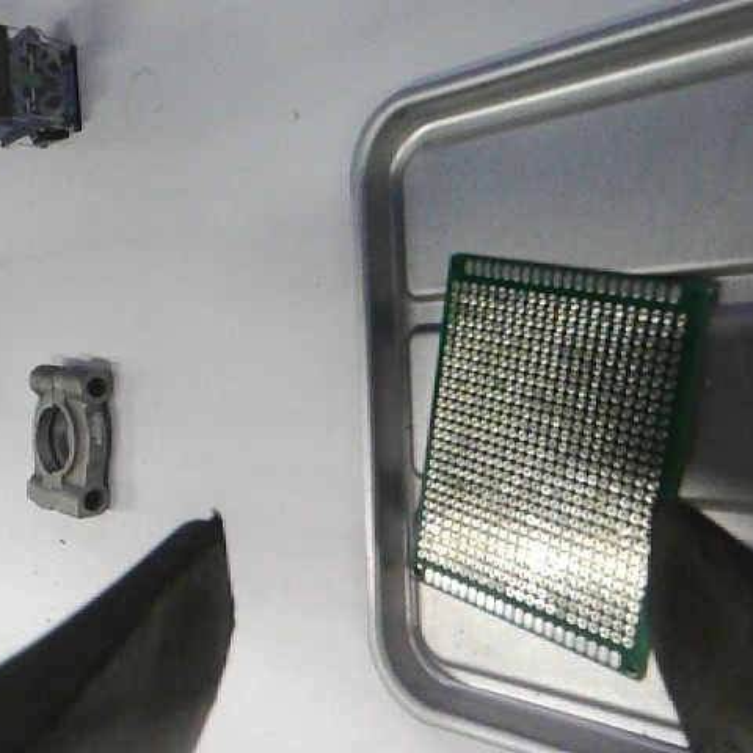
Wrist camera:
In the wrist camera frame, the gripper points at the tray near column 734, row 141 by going up.
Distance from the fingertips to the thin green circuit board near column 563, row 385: 2.5 in.
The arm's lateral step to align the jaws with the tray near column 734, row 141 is 2.2 in to the right.
